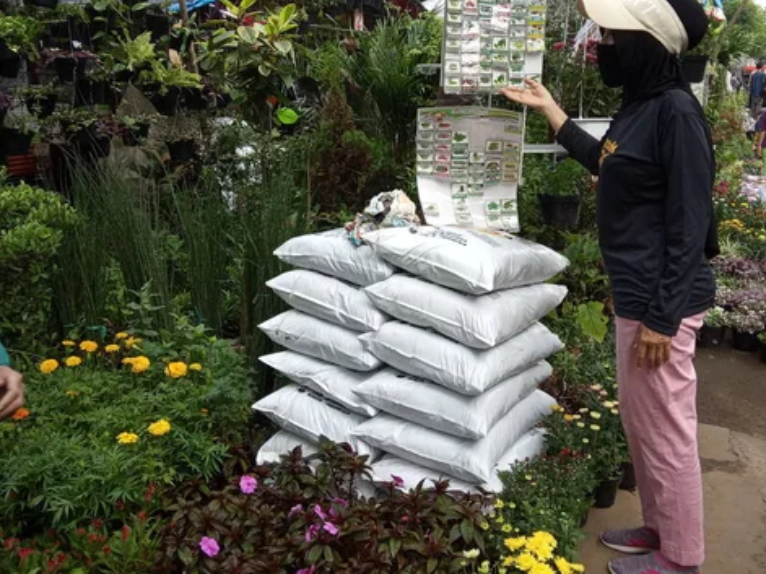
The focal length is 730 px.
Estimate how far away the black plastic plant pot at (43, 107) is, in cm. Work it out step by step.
Endpoints: (26, 103), (56, 103)
Actual size ≈ 17.5 cm
Apparent size = 56 - 26 = 30 px
Depth = focal length · actual size / apparent size = 730 · 17.5 / 30 = 425.8 cm
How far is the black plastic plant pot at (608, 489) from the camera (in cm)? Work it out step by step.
Endpoints: (613, 475), (604, 508)
Actual size ≈ 12.7 cm
Apparent size = √((613 - 604)² + (508 - 475)²) = 34 px
Depth = focal length · actual size / apparent size = 730 · 12.7 / 34 = 272.7 cm
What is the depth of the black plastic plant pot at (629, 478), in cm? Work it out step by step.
Endpoints: (630, 462), (627, 491)
Actual size ≈ 11.3 cm
Apparent size = √((630 - 627)² + (491 - 462)²) = 29 px
Depth = focal length · actual size / apparent size = 730 · 11.3 / 29 = 284.4 cm
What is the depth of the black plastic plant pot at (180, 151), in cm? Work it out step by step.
Endpoints: (167, 146), (198, 146)
Actual size ≈ 18.0 cm
Apparent size = 198 - 167 = 31 px
Depth = focal length · actual size / apparent size = 730 · 18.0 / 31 = 423.9 cm
